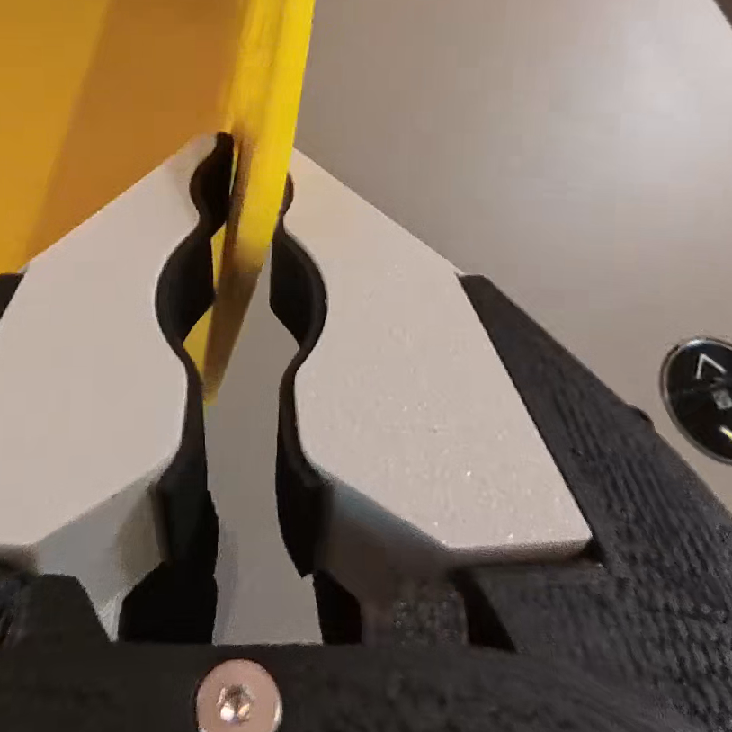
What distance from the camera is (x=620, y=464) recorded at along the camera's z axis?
0.080m

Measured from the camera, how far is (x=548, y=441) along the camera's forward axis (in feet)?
0.266

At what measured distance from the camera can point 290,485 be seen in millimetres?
78

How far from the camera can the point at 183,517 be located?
0.260 feet

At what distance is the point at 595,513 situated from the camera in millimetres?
76

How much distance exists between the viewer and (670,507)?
0.078m

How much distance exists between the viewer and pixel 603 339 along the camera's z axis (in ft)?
0.734
